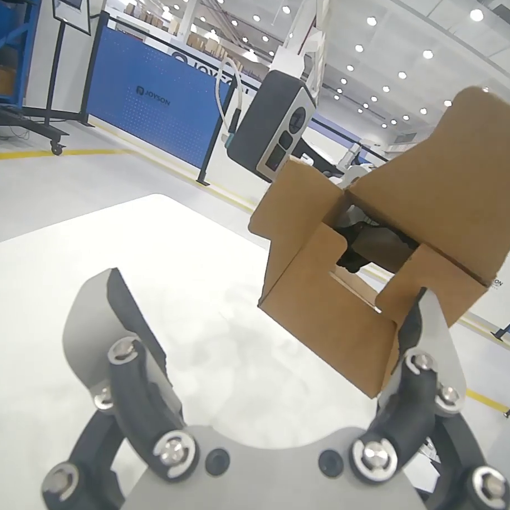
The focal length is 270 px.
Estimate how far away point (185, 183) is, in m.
2.907
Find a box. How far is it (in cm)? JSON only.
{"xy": [461, 194], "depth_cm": 9.0}
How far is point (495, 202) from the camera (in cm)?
8.4
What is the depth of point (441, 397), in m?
0.076
